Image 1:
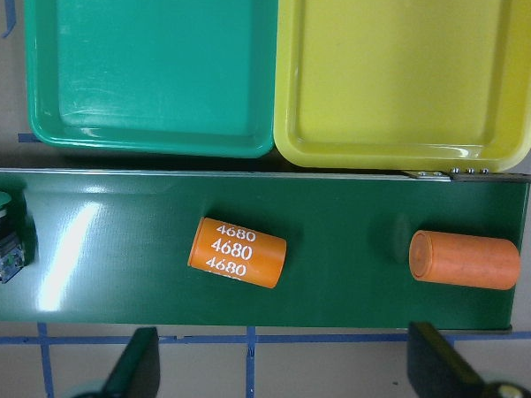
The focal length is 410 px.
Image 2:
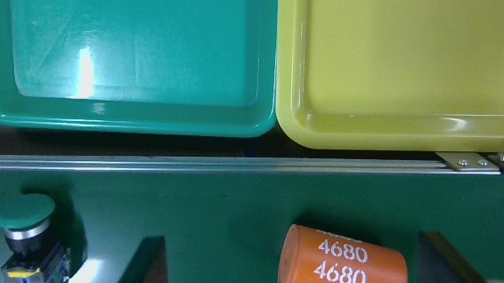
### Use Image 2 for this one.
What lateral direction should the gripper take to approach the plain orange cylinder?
right

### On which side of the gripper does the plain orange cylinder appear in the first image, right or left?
right

